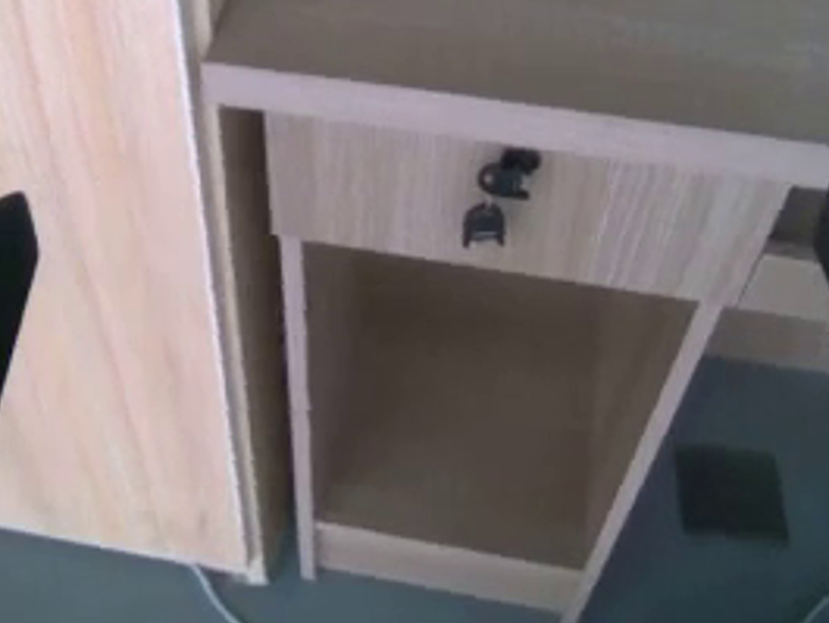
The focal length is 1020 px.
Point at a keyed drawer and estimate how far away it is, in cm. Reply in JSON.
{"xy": [655, 230], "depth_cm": 57.3}
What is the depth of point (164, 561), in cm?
109.8
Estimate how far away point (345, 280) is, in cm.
87.7
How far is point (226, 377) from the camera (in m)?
0.76
